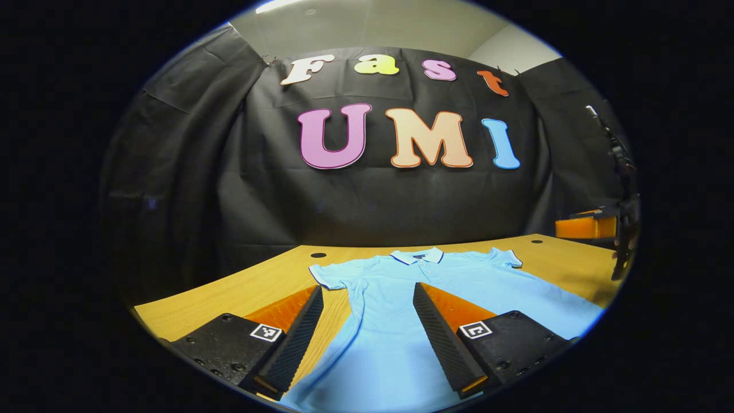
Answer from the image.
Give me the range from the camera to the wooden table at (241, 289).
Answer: Approx. 0.273 m.
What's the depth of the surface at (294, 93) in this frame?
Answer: Approx. 0.668 m.
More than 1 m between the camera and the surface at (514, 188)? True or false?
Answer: False.
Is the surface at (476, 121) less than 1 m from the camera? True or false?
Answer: True.
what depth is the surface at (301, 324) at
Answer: Approx. 0.083 m.
